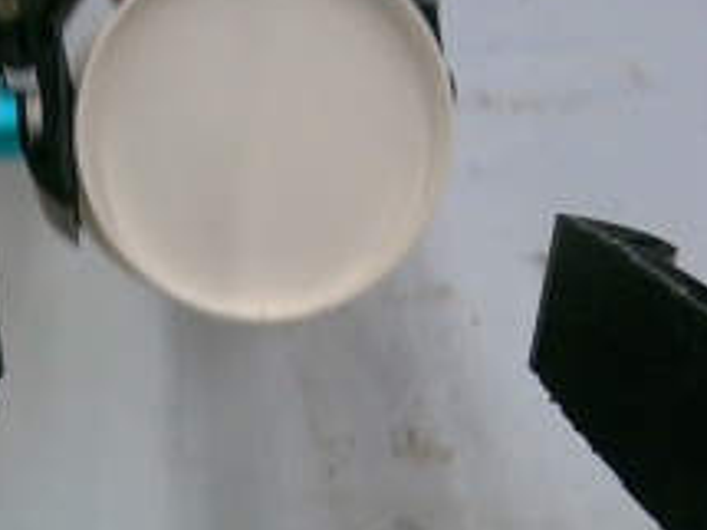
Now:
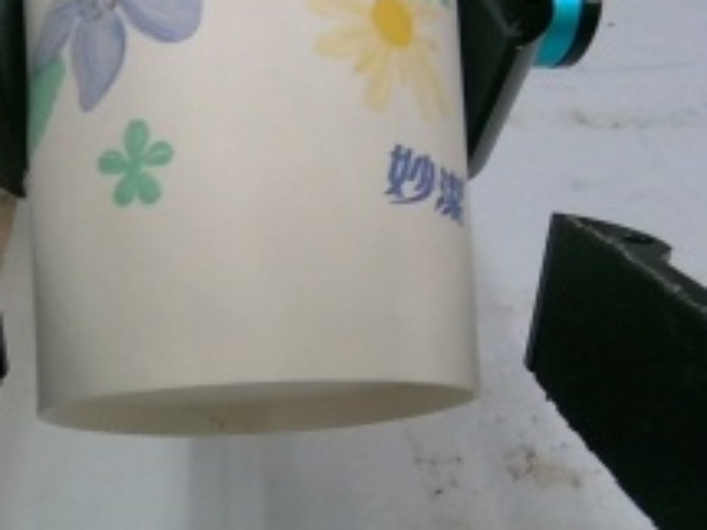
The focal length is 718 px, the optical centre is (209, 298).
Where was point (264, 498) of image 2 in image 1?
[187, 480]
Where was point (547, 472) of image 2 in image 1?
[423, 450]
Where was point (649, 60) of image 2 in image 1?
[554, 36]
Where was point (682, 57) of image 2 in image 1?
[584, 33]
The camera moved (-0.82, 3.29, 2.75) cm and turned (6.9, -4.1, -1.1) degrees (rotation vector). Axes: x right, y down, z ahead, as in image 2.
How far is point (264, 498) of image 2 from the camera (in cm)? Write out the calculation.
Match in image 1: (187, 480)
Lens distortion: small
With the camera's turn undone = (187, 480) rotated by (-6.9, 4.1, 1.1) degrees = (234, 575)
Disparity in y = 575 − 498 = 77 px
Pixels from centre = 575 − 298 = 277 px
Depth = (focal length × move down − pixels from centre × move ahead) ÷ disparity = (718 × 3.29 − 277 × 2.75) ÷ 77 = (2362.22 − 761.75) ÷ 77 = 1600.47 ÷ 77 = 20.8 cm
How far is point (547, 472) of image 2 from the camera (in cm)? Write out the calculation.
Match in image 1: (423, 450)
Lens distortion: small
With the camera's turn undone = (423, 450) rotated by (-6.9, 4.1, 1.1) degrees = (485, 553)
Disparity in y = 553 − 472 = 81 px
Pixels from centre = 553 − 298 = 255 px
Depth = (focal length × move down − pixels from centre × move ahead) ÷ disparity = (718 × 3.29 − 255 × 2.75) ÷ 81 = (2362.22 − 701.25) ÷ 81 = 1660.97 ÷ 81 = 20.5 cm
